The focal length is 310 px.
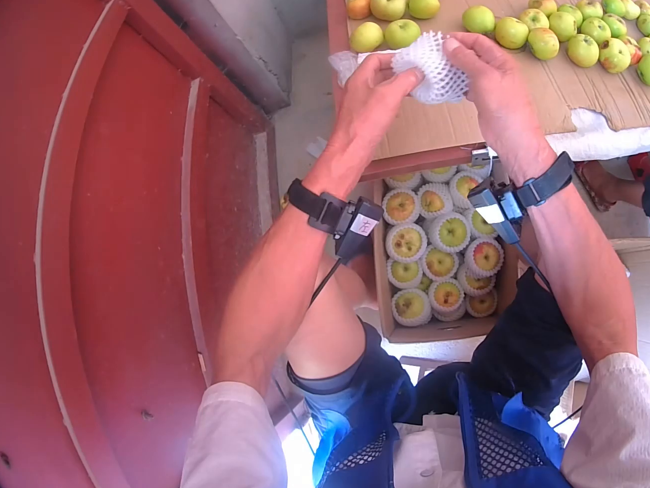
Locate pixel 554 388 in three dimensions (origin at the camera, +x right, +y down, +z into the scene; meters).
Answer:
(0.306, 0.212, 0.305)

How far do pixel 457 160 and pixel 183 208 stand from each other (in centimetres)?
50.1

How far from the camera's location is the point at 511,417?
0.26m

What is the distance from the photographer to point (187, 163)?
1.864 ft

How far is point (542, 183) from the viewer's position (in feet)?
0.75

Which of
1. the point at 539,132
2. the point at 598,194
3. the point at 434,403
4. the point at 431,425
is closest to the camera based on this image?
the point at 539,132

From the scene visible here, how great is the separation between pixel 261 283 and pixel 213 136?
0.54m

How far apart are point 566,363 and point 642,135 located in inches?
16.84

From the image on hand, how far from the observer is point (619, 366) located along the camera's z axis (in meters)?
0.17

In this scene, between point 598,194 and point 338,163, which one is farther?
point 598,194

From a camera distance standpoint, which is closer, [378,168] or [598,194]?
[378,168]

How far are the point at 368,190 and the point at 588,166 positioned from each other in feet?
2.19

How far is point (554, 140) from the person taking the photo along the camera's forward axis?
0.35 meters

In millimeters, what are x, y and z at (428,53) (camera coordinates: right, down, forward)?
(97, -198, 259)

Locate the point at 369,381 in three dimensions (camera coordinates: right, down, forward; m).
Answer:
(0.058, 0.203, 0.420)

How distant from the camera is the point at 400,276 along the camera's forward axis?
649 mm

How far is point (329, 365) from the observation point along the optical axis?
0.39 m

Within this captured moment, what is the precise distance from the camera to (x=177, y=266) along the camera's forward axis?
519mm

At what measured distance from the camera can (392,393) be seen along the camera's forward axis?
0.41 metres

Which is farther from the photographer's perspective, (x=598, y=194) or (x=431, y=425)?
(x=598, y=194)

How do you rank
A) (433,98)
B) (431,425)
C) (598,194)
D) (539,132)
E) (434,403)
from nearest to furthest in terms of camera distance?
(539,132) < (433,98) < (431,425) < (434,403) < (598,194)

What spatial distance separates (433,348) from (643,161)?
0.89 m

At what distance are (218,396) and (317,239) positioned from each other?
18.6 centimetres
